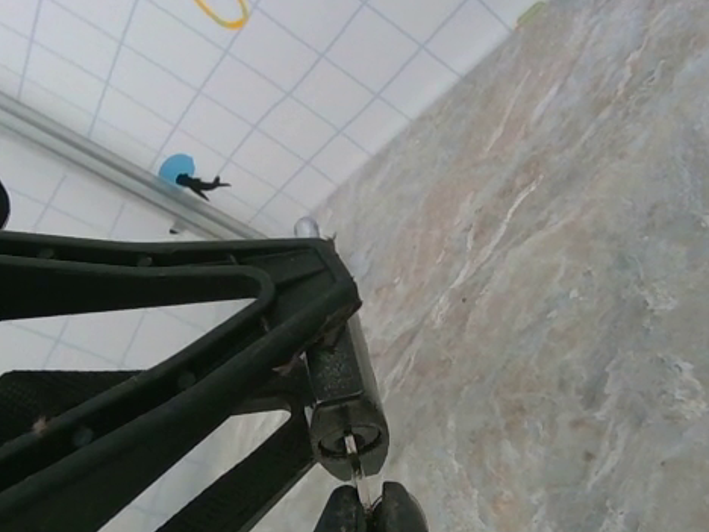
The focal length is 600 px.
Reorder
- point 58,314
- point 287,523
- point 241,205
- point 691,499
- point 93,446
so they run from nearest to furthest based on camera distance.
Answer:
point 93,446 < point 58,314 < point 691,499 < point 287,523 < point 241,205

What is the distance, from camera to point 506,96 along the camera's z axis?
47.6cm

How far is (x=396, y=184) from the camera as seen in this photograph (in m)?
0.58

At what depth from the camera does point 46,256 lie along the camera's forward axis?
9.4 cm

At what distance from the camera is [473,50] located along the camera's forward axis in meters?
0.59

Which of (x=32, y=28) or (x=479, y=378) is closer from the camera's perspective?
(x=479, y=378)

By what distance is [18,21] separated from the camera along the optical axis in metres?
0.67

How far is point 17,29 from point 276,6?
31.1cm

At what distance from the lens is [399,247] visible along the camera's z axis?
1.669 ft

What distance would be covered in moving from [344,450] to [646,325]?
0.21 m

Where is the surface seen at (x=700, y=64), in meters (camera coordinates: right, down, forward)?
(0.180, -0.105, 0.311)

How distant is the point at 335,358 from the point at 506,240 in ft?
1.00

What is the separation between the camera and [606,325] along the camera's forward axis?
0.28m

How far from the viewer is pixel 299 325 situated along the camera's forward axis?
0.298ft

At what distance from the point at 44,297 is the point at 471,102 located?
0.48 metres

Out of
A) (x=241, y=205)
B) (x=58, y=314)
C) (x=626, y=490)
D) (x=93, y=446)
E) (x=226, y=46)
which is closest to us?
(x=93, y=446)

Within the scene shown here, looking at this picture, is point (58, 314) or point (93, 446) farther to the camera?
point (58, 314)

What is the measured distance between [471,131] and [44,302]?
446 millimetres

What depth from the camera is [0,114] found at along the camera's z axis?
2.448 feet

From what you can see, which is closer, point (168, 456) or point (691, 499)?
point (168, 456)

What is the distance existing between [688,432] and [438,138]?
37.8cm

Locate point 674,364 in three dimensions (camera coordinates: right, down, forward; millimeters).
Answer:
(132, 41, 240)

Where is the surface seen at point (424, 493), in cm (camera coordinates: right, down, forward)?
(4.0, 13.0, 33.0)
